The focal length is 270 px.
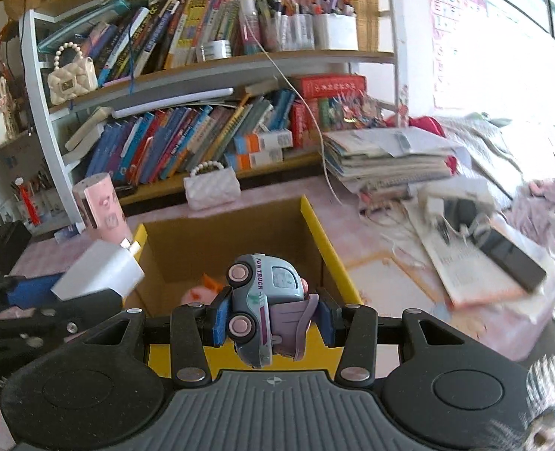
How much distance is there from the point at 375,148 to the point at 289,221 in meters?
0.273

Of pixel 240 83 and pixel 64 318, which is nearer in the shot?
pixel 64 318

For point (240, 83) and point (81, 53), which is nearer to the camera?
point (81, 53)

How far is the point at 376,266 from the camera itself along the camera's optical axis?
0.425 metres

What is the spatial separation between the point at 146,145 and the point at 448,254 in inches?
28.33

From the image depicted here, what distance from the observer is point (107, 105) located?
2.034ft

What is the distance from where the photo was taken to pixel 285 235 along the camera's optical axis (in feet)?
1.354

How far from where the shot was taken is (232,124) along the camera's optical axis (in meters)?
0.698

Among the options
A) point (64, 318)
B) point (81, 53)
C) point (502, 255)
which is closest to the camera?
point (64, 318)

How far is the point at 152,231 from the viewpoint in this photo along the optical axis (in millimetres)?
375

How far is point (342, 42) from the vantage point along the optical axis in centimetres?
57.4

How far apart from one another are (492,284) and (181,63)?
796mm

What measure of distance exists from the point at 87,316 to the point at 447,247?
0.500 m

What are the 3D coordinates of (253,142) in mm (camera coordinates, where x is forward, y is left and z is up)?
(689, 61, 210)

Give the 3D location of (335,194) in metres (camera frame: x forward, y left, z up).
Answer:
(0.639, -0.135, 0.072)

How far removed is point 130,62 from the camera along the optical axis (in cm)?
53.0

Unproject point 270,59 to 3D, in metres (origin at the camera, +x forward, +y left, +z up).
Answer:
(0.579, 0.015, 0.393)

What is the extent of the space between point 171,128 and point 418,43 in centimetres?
105.6

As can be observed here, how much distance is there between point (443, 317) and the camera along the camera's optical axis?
0.321 metres

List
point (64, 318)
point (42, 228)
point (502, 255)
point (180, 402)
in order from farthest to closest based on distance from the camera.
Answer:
point (42, 228)
point (502, 255)
point (64, 318)
point (180, 402)

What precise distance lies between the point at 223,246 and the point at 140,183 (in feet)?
1.472

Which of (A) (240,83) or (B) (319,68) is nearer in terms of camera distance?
(A) (240,83)

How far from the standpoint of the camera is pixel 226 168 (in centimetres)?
66.3
